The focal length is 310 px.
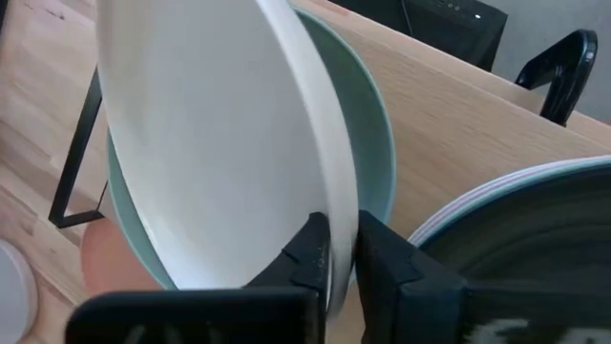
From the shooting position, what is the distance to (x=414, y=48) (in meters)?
0.29

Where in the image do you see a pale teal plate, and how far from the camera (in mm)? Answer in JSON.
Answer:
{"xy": [370, 143], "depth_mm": 162}

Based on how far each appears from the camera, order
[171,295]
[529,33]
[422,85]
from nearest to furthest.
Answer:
[171,295] → [422,85] → [529,33]

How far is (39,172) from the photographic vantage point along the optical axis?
0.48 m

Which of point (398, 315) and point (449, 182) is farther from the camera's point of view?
point (449, 182)

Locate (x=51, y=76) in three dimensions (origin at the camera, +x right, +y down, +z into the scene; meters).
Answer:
(-0.383, -0.142, 0.451)

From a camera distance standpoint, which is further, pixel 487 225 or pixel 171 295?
pixel 487 225

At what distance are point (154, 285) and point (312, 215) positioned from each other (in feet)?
1.36

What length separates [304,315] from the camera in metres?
0.04

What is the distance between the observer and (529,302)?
35 millimetres

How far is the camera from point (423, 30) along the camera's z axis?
618mm

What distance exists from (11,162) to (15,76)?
13.6 centimetres

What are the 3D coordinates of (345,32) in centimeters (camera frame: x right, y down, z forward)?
(1.9, -7.7, 16.8)

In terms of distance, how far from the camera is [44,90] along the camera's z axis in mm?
458

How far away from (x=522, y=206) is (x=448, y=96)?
0.06 m

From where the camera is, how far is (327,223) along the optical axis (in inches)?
3.66

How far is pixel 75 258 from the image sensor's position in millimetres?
468

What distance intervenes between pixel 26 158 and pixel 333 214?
60.7 cm
